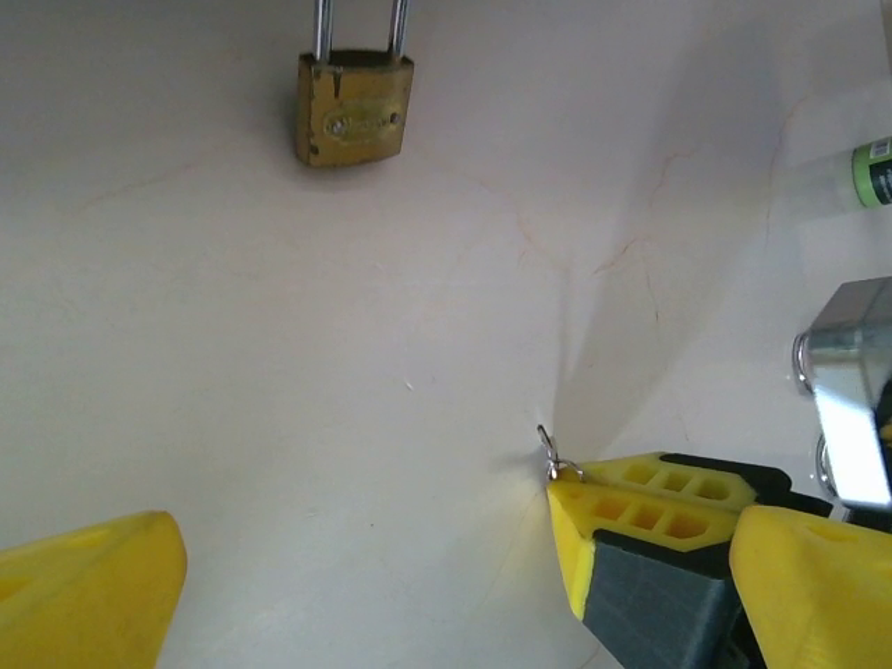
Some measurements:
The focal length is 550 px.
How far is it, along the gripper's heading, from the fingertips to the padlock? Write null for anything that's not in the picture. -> 8cm
